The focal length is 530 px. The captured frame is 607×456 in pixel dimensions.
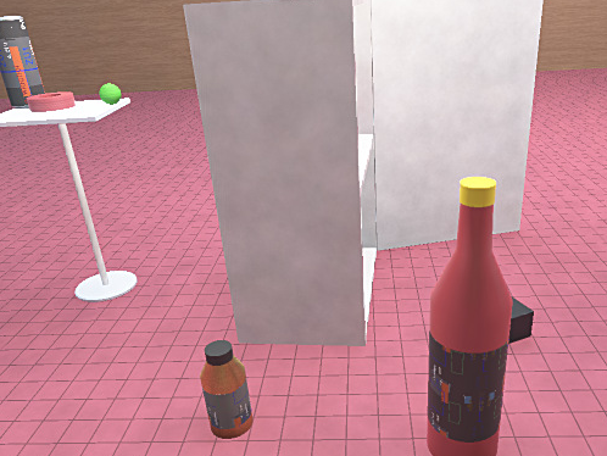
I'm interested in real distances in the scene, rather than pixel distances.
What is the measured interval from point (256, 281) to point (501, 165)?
545 millimetres

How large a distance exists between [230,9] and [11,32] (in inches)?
17.30

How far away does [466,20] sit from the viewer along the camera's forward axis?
2.886ft

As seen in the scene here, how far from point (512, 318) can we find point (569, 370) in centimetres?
9.5

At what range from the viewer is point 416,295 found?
85.9 centimetres

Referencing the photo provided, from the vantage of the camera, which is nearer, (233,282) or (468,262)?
(468,262)

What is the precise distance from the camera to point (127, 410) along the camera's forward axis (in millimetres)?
668

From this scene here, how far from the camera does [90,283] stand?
98.1cm

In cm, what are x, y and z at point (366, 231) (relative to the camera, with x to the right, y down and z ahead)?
(11.9, 0.6, 100.0)

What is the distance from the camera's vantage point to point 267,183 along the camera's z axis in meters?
0.67

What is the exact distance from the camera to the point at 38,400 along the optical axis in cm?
70.2

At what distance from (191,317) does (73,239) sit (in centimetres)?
48.9

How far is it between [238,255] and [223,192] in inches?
3.56

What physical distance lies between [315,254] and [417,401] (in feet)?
0.74

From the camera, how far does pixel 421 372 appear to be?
680 millimetres

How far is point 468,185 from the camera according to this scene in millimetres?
441

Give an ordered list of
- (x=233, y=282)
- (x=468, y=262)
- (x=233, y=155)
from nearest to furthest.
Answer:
1. (x=468, y=262)
2. (x=233, y=155)
3. (x=233, y=282)

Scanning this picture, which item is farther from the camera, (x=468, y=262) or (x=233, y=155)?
(x=233, y=155)

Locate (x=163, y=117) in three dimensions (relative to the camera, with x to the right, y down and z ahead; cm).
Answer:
(-62.7, -49.6, 246.2)

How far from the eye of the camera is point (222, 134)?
0.66 metres

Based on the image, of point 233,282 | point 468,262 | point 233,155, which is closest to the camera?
point 468,262

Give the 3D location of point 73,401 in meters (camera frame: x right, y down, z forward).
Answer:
(-0.295, 0.224, 0.693)
